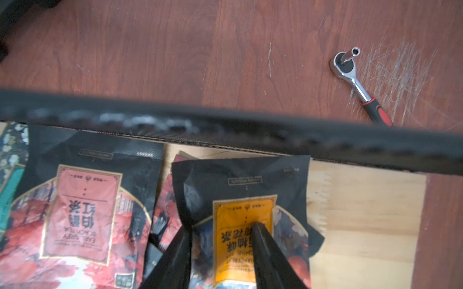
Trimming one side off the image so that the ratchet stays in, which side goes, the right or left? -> left
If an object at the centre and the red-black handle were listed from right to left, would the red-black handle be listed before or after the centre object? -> before
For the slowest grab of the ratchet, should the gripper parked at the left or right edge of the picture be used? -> left
